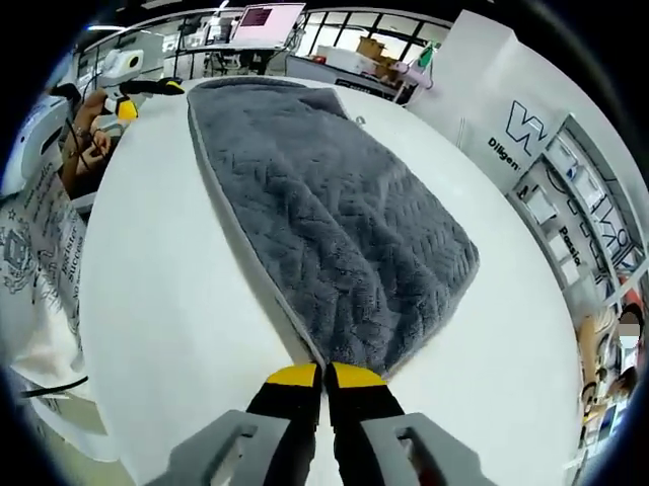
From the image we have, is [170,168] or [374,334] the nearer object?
[374,334]

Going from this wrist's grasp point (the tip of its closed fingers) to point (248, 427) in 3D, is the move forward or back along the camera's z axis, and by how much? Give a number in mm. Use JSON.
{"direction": "back", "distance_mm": 78}

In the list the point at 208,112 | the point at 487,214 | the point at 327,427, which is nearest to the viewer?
the point at 327,427

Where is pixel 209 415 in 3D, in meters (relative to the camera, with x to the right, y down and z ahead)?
(-0.071, 0.096, 0.091)

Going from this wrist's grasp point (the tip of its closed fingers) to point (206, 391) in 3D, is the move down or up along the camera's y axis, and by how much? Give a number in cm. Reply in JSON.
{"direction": "down", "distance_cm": 2.7}

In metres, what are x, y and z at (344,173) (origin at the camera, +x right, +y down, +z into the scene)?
(0.024, -0.107, 0.250)

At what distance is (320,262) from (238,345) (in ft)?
0.276

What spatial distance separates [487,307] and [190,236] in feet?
1.145

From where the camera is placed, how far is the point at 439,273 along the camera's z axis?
20.3 cm

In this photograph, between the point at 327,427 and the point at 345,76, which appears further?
the point at 345,76

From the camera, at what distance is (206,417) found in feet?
0.295

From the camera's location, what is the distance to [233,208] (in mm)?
173

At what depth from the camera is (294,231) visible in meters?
0.171

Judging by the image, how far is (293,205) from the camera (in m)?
0.179

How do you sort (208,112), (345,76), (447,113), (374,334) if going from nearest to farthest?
(374,334) < (208,112) < (345,76) < (447,113)

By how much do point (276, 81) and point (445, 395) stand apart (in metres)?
0.715

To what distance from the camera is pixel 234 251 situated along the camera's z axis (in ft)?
0.526

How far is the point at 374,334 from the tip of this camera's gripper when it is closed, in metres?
0.029

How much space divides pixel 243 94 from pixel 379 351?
1.676 ft

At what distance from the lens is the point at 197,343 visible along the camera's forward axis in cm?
11.4

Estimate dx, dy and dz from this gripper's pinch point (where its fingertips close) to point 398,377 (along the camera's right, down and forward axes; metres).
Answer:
(0.046, 0.037, 0.016)

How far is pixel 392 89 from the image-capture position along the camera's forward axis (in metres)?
1.985

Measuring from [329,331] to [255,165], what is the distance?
183 mm

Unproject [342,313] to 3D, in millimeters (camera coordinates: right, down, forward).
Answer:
(12, 37, 144)

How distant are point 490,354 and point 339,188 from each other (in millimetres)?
270

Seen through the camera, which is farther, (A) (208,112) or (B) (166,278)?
(A) (208,112)

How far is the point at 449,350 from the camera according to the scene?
17.0 cm
